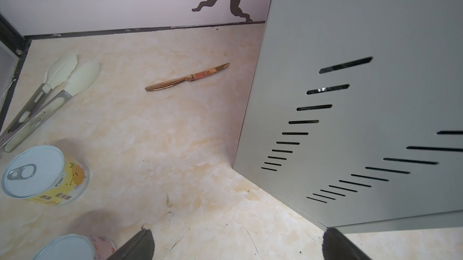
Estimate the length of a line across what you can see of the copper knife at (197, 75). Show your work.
Actual size: about 20.1 cm
Edge pixels: (146, 90), (226, 67)
Size in pixels = sqrt((226 - 146)^2 + (90 - 67)^2) = 83 px
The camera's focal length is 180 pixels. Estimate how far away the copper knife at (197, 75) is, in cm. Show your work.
Distance from the camera = focal length * actual size / size in pixels = 180 * 20.1 / 83 = 43.6 cm
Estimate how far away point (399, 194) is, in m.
0.159
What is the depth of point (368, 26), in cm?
9.0
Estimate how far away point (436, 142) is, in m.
0.112
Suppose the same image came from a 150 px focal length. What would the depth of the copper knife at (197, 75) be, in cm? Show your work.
Distance from the camera = focal length * actual size / size in pixels = 150 * 20.1 / 83 = 36.3 cm
